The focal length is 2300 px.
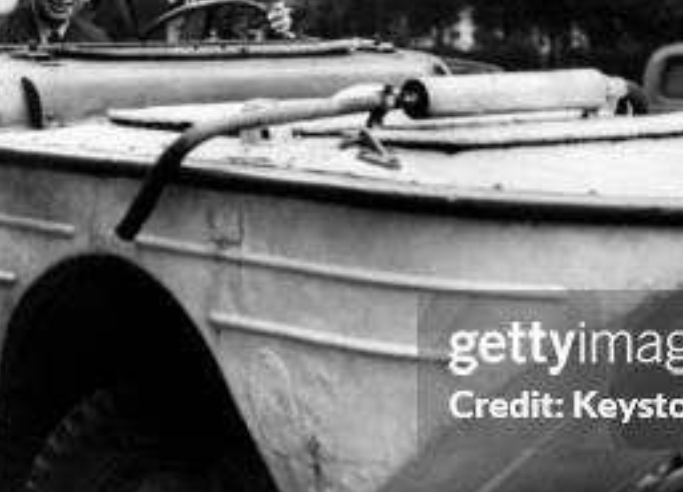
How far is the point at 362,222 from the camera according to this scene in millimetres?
4031

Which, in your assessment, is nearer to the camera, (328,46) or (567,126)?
(567,126)

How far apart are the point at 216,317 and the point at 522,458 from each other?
0.63 meters

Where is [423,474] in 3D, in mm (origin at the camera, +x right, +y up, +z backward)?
(145, -404, -4084)

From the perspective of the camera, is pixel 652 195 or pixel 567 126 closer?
pixel 652 195

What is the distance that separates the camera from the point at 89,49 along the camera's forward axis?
5406mm

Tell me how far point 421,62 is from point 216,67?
2.43 feet

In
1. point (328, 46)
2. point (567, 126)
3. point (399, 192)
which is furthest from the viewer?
point (328, 46)

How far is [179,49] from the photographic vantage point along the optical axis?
5.60 meters

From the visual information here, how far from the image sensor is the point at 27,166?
469cm

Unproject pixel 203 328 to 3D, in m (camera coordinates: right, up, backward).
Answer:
(-0.26, -0.16, -4.33)

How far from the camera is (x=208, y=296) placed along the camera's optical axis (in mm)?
4308

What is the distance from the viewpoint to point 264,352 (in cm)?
421

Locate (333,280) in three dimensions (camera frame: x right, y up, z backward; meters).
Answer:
(-0.01, -0.06, -4.08)

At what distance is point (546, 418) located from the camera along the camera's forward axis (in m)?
4.06

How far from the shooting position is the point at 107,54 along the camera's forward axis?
5.39 meters

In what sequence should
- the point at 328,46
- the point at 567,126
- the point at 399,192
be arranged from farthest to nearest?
the point at 328,46 > the point at 567,126 > the point at 399,192

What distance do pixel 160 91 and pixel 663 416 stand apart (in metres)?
1.64

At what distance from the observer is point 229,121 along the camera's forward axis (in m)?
4.28

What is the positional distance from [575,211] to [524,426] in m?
0.42

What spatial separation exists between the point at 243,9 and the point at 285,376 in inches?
94.0

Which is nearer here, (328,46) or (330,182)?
(330,182)

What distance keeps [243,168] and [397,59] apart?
6.11 feet
